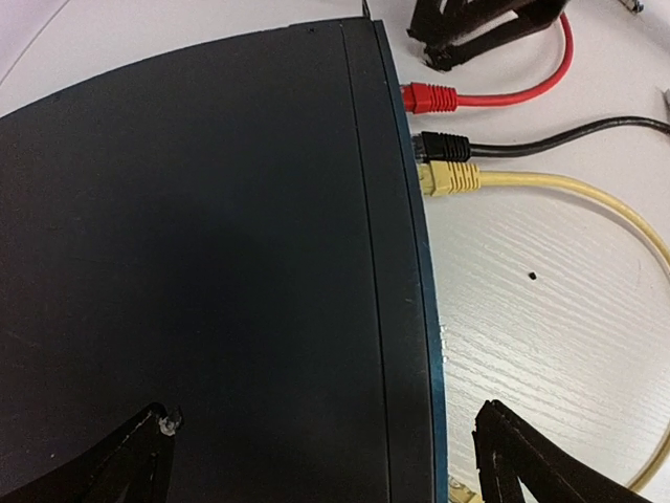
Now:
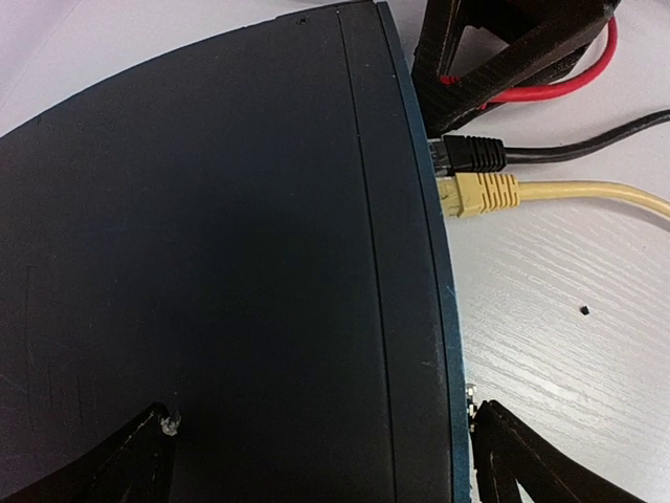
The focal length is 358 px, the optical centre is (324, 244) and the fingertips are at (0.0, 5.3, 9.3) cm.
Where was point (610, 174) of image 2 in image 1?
[558, 168]
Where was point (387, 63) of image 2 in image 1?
[381, 73]
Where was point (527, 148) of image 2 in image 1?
[488, 145]
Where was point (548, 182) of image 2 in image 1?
[504, 172]
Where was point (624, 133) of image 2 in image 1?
[572, 136]
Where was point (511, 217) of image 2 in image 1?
[472, 198]
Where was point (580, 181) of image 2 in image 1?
[531, 173]
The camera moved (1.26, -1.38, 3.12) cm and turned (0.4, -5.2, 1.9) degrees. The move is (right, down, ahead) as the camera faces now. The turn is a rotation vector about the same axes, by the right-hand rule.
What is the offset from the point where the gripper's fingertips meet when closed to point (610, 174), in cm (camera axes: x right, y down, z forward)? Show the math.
In image 1: (558, 168)
Lens distortion: large, but it has little effect on this depth
Corrected for the turn = (558, 168) rotated by (-0.4, 5.2, -1.9) degrees = (604, 157)
Shift in y = 157 - 174 = -17 px
Pixels from centre = 157 - 244 = -87 px
Depth = (focal length * move down - pixels from centre * move ahead) / shift = (358 * (-1.38) - (-87) * 3.12) / (-17) = (-494.04 - (-271.44)) / (-17) = -222.6 / (-17) = 13.1 cm
Right of the camera ~ 13.7 cm
Down from the camera ~ -3.4 cm
Offset = (right, down, depth) - fingertips = (13.7, -3.4, 13.1) - (0.0, 5.3, 9.3) = (13.7, -8.7, 3.8) cm
Is that point where the fingertips would close? no
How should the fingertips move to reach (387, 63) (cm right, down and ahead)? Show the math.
In image 1: (381, 73)
Lens distortion: too large to triangulate
Estimated depth ~ 12.2 cm
Right of the camera ~ 2.4 cm
Down from the camera ~ -6.9 cm
Offset = (right, down, depth) - fingertips = (2.4, -6.9, 12.2) - (0.0, 5.3, 9.3) = (2.4, -12.2, 2.9) cm
Is that point where the fingertips would close? no
